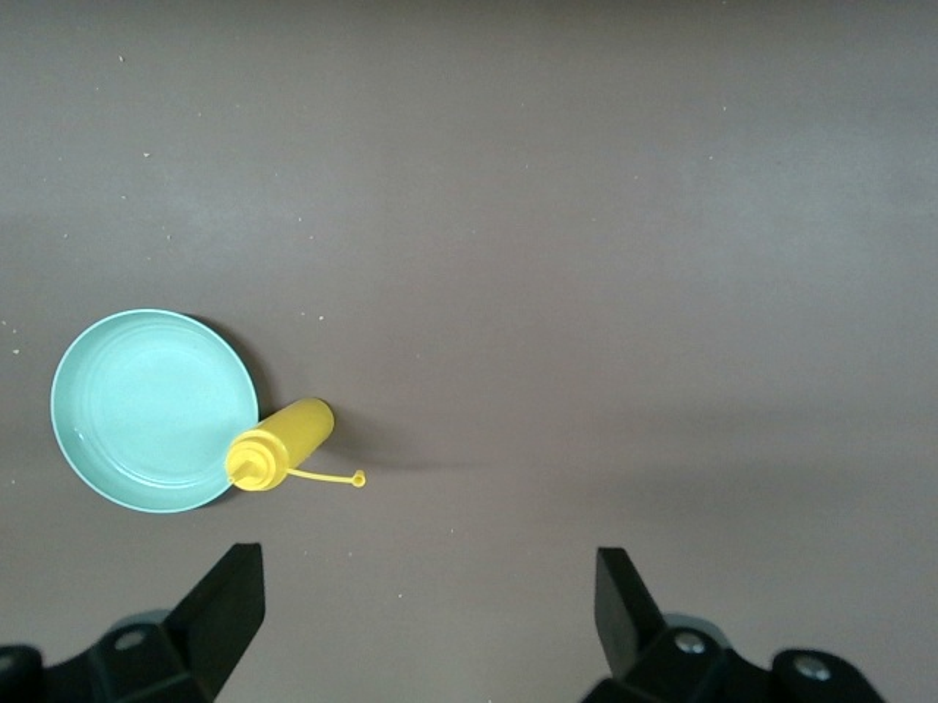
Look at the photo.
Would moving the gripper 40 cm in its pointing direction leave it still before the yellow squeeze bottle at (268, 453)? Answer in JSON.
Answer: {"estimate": false}
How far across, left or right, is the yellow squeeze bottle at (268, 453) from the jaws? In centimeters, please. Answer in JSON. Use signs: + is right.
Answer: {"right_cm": -13.4}
